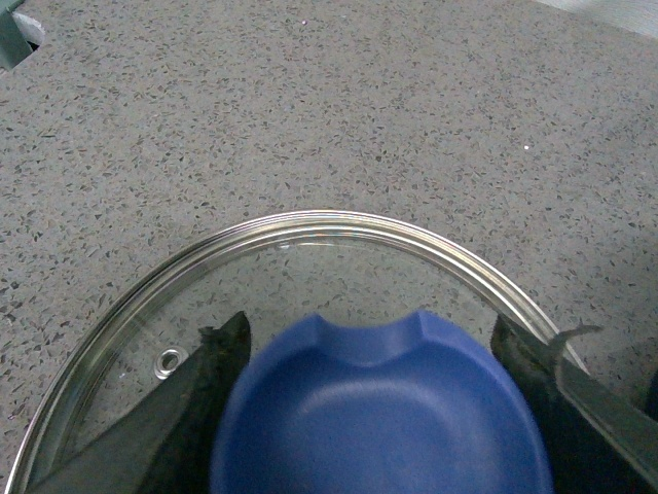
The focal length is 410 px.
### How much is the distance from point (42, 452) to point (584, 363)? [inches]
6.9

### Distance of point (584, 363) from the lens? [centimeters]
14.9

